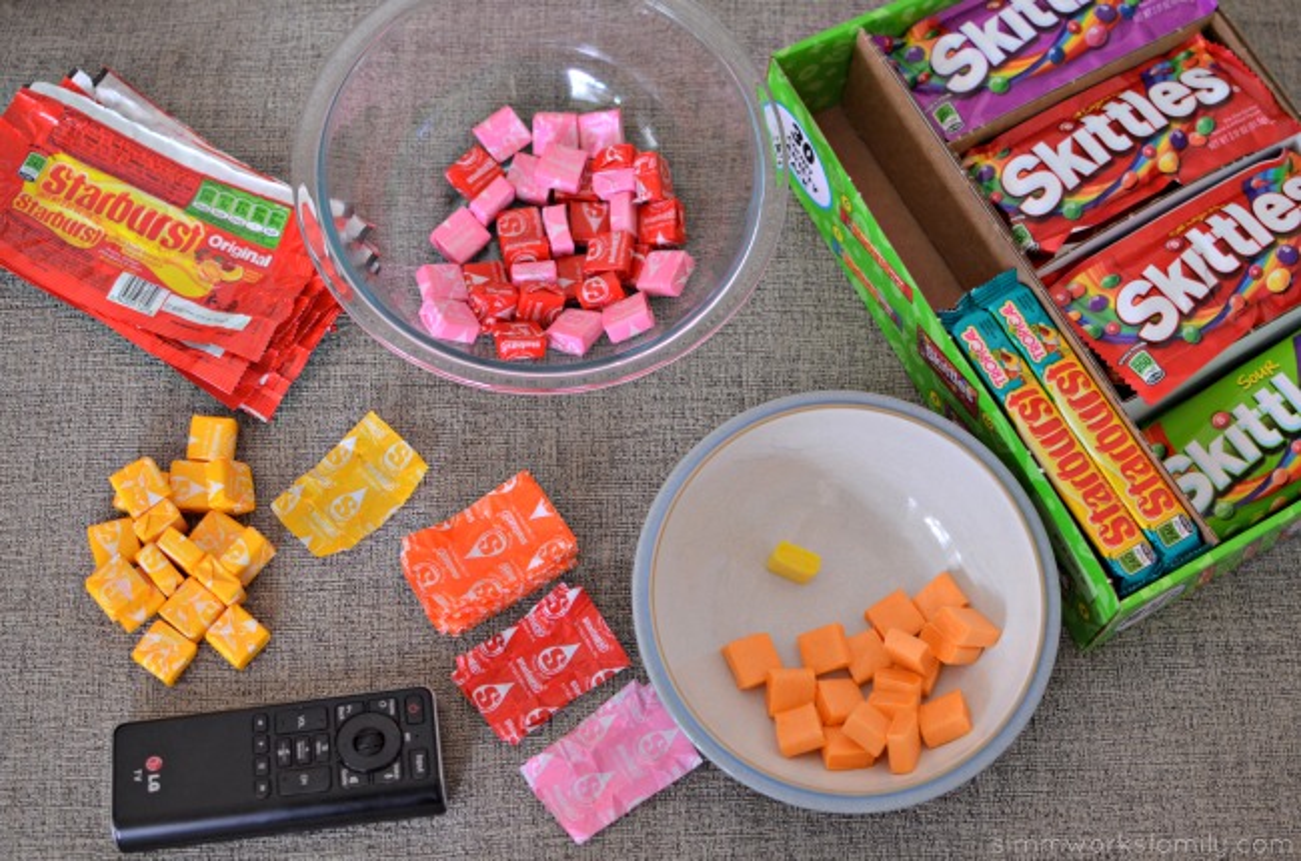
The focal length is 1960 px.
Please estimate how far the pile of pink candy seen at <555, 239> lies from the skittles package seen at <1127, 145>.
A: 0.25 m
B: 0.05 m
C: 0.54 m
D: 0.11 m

A: 0.25 m

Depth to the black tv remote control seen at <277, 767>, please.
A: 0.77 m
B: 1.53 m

A: 0.77 m

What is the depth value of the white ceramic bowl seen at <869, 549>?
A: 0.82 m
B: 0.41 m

A: 0.82 m

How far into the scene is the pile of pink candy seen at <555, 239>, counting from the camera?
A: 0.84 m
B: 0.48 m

A: 0.84 m

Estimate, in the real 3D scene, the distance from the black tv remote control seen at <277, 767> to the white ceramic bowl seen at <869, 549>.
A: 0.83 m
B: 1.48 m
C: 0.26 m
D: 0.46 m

C: 0.26 m

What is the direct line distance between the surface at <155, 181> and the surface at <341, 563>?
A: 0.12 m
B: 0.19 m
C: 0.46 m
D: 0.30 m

B: 0.19 m

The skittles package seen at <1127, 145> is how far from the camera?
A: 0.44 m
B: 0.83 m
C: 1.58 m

B: 0.83 m

